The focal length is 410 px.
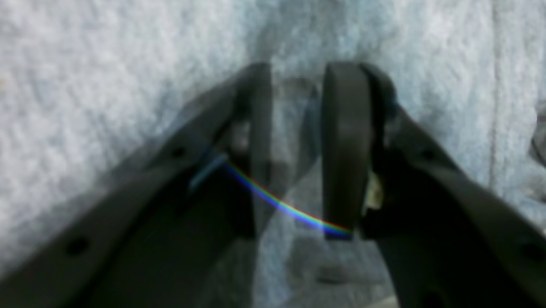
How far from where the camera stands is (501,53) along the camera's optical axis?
16.0 cm

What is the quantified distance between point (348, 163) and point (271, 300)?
0.076 metres

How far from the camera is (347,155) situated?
93 mm

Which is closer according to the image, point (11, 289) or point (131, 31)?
point (11, 289)

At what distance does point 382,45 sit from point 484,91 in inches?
2.04

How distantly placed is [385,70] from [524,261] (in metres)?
0.103

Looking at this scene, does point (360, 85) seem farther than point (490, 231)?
Yes

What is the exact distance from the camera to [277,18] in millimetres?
134

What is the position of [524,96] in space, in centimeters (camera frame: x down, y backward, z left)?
(-2.4, -16.4, -10.9)

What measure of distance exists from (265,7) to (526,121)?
12.3cm

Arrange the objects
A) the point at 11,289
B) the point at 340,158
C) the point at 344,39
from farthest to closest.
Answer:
the point at 344,39 → the point at 340,158 → the point at 11,289

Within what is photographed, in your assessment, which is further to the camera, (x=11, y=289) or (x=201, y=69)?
(x=201, y=69)

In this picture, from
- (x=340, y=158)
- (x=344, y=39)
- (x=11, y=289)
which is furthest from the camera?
(x=344, y=39)

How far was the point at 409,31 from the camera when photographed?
0.147 m

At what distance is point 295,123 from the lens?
13.4cm

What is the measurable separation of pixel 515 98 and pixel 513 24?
32 mm

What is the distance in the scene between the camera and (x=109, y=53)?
0.382ft

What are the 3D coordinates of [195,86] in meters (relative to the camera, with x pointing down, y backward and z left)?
(-0.021, -0.128, 0.024)

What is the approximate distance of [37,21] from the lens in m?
0.109

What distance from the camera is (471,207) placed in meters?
0.068

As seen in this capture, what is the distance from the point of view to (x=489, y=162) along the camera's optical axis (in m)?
0.168

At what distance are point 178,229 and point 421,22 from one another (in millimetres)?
118

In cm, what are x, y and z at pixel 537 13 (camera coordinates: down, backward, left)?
(-6.1, -16.3, -11.6)
